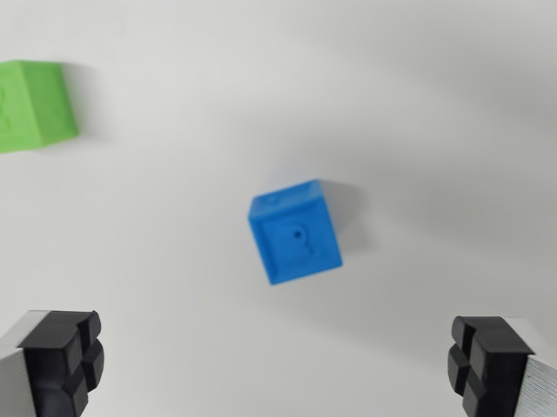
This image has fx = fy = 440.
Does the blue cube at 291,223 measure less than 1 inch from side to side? No
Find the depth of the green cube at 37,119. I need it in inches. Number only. 11.1
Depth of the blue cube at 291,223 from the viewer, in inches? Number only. 11.9
